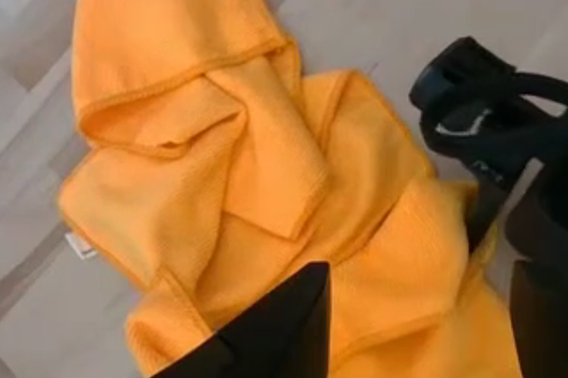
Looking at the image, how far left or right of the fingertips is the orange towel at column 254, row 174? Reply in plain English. Around 7.3 centimeters left.
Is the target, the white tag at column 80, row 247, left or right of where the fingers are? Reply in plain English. Should be left.
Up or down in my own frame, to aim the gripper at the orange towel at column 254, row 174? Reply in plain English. The gripper should go down.
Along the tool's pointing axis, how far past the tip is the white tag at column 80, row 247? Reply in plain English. It's 22.9 centimeters.
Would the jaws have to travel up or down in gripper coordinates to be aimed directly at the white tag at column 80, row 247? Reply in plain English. Move down.
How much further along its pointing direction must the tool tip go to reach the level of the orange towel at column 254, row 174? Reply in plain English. Around 22.5 centimeters to go.
